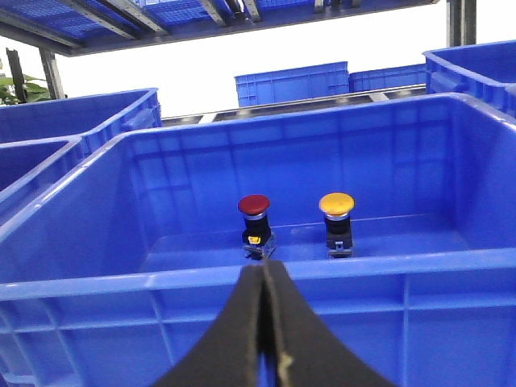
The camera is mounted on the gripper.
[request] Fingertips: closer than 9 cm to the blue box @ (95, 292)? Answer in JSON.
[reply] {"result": false}
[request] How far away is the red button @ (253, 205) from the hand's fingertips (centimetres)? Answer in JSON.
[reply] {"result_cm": 34.8}
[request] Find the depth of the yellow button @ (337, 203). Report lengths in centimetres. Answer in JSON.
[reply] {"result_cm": 43.6}
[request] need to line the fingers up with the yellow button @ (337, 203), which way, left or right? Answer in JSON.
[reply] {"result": "right"}
